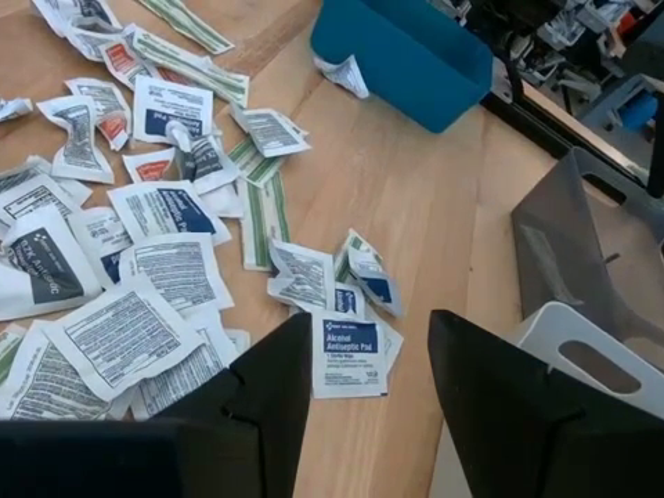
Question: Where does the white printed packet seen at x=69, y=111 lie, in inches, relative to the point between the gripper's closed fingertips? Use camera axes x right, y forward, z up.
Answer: -6.4, 6.0, 4.0

